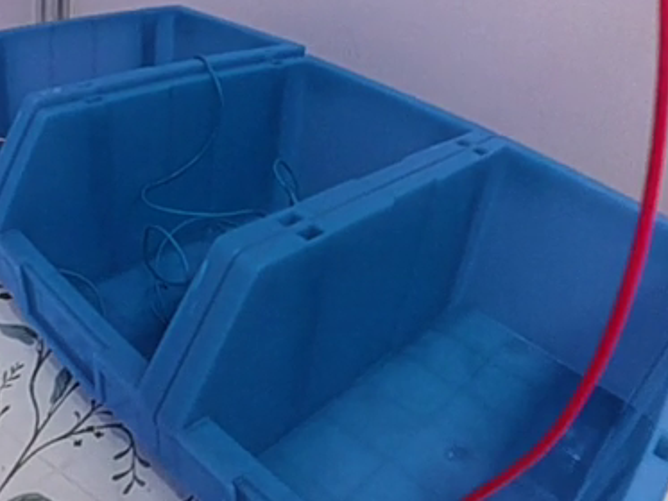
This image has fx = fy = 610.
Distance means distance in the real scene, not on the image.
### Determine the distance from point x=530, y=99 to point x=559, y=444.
0.30m.

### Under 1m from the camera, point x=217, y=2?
Yes.

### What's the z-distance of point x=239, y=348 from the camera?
0.21m.

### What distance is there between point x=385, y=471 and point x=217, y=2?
0.47m.

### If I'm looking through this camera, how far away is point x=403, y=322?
0.33m.

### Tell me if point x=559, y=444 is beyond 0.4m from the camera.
No.

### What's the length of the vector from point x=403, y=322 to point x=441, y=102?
0.26m.

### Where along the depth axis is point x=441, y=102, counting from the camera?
0.52m.

